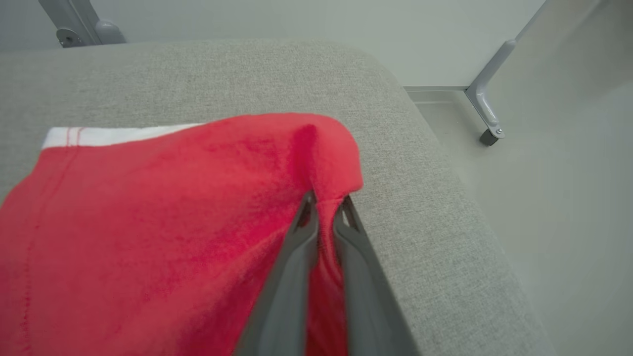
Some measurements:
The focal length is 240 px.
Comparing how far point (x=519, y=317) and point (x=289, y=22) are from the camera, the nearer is point (x=519, y=317).
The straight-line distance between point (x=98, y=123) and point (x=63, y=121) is 2.4 cm.
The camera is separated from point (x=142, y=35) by 46.2 cm.
